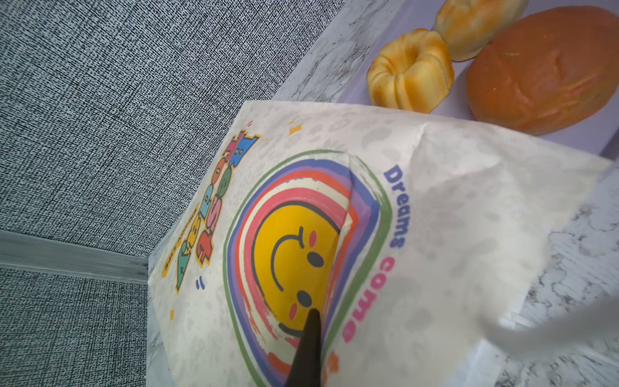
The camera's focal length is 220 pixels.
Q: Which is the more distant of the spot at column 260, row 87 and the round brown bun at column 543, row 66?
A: The spot at column 260, row 87.
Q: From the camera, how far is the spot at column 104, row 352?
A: Approximately 0.396 metres.
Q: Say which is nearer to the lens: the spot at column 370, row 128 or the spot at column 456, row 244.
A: The spot at column 456, row 244.
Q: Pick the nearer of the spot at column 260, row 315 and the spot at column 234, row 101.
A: The spot at column 260, row 315.
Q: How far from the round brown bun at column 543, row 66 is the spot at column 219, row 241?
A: Approximately 0.250 metres.
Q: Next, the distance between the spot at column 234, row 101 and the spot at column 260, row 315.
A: Approximately 0.471 metres.
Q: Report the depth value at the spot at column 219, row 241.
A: Approximately 0.149 metres.
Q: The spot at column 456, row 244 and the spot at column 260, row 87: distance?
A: Approximately 0.513 metres.
